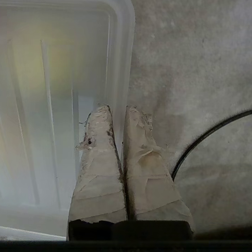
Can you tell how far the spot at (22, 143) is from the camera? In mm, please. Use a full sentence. From the lens, the spot at (22, 143) is about 283 mm away.
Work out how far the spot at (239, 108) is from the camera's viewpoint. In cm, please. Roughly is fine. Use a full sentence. Measured from the camera, the spot at (239, 108) is 35 cm away.
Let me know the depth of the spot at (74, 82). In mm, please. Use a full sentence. The z-distance from the camera to the spot at (74, 82) is 264 mm.
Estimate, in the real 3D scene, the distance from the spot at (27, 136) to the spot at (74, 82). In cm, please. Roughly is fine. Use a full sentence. As the crow flies, the spot at (27, 136) to the spot at (74, 82) is 10 cm.
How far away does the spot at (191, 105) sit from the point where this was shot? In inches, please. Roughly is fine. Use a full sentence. From where the picture was taken, the spot at (191, 105) is about 13 in away.
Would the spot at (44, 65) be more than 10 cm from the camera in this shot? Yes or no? yes
